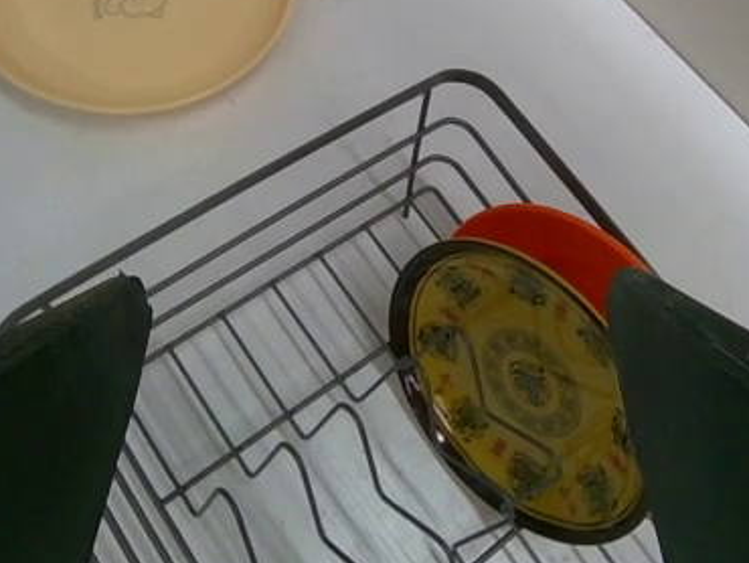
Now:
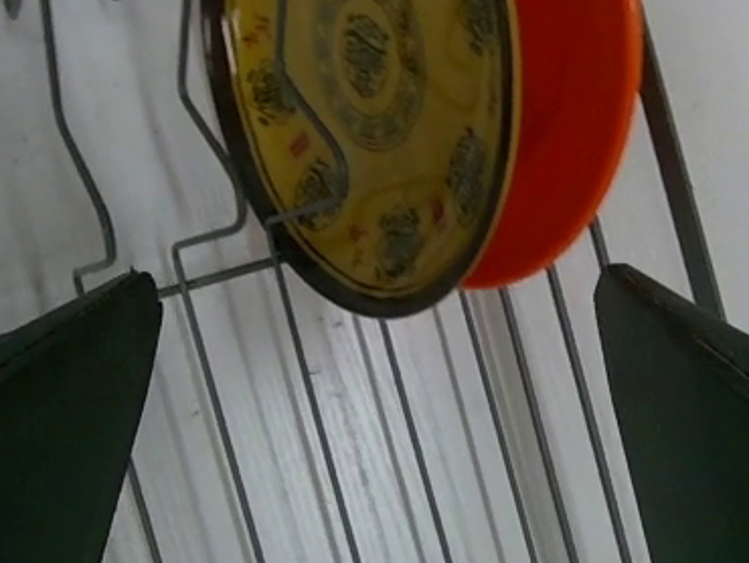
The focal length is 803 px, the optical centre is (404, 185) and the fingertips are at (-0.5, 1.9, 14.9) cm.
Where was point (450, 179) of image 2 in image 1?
[616, 440]
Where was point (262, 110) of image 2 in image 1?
[464, 432]
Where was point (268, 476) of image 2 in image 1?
out of view
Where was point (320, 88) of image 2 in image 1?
[504, 407]
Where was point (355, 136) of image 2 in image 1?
[541, 432]
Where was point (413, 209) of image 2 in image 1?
[599, 465]
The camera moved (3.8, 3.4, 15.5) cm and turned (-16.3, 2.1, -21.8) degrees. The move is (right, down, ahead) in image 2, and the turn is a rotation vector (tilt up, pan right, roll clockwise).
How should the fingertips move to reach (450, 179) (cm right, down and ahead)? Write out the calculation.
In image 1: (616, 440)
Lens distortion: small
Without the rotation = (616, 440) rotated by (16.3, -2.1, 21.8) degrees = (513, 258)
Shift in y = 258 - 179 = 79 px
Pixels from centre = 258 - 185 = 73 px
Depth = (focal length × move down - pixels from centre × move ahead) / shift = (803 × 3.4 - 73 × 15.5) / 79 = (2730.2 - 1131.5) / 79 = 1598.7 / 79 = 20.2 cm
Right of the camera = (x - centre x) × depth / focal length = (450 - 404) × 20.2 / 803 = 1.2 cm
Down from the camera = (y - centre y) × depth / focal length = (179 - 185) × 20.2 / 803 = -0.2 cm
Offset = (right, down, depth) - fingertips = (1.2, -0.2, 20.2) - (-0.5, 1.9, 14.9) = (1.7, -2.1, 5.3) cm
If I closed now, would that point be between the fingertips? no
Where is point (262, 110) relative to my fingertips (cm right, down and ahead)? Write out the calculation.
In image 1: (464, 432)
Lens distortion: small
Without the rotation = (464, 432) rotated by (16.3, -2.1, 21.8) degrees = (383, 200)
Shift in x = 383 - 262 = 121 px
Pixels from centre = 383 - 404 = -21 px
Depth = (focal length × move right - pixels from centre × move ahead) / shift = (803 × 3.8 - (-21) × 15.5) / 121 = (3051.4 - (-325.5)) / 121 = 3376.9 / 121 = 27.9 cm
Right of the camera = (x - centre x) × depth / focal length = (262 - 404) × 27.9 / 803 = -4.9 cm
Down from the camera = (y - centre y) × depth / focal length = (110 - 185) × 27.9 / 803 = -2.6 cm
Offset = (right, down, depth) - fingertips = (-4.9, -2.6, 27.9) - (-0.5, 1.9, 14.9) = (-4.4, -4.5, 13.0) cm
If I closed now, would that point be between the fingertips? no
